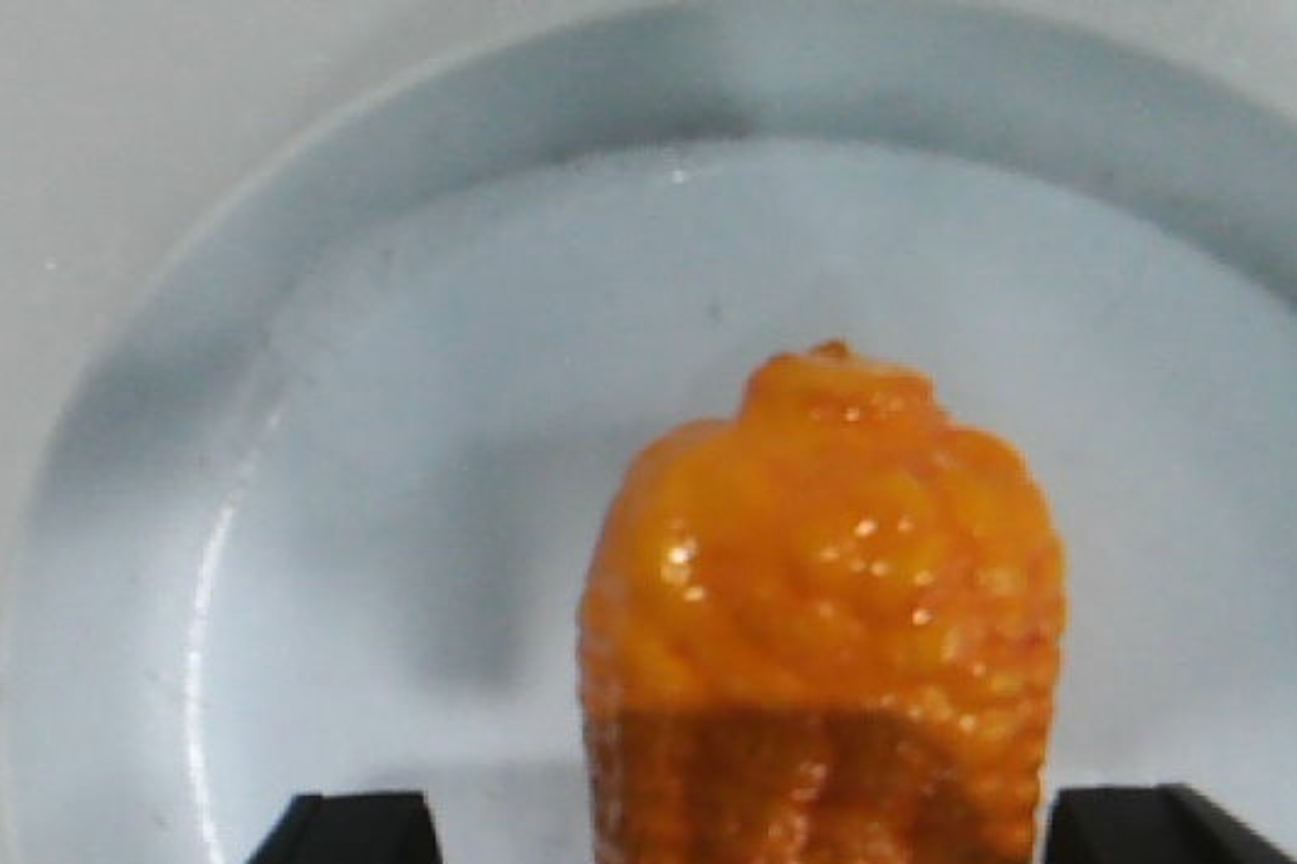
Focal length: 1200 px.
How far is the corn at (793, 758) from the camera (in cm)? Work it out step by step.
Physical size ≈ 4.0 cm
Opposite edges: (590, 758), (1041, 758)
Apparent size = 1041 − 590 = 451 px
Distance = focal length × physical size ÷ apparent size = 1200 × 4.0 ÷ 451 = 10.6 cm
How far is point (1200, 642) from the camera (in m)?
0.139
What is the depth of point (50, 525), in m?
0.140
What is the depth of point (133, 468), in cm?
14.0
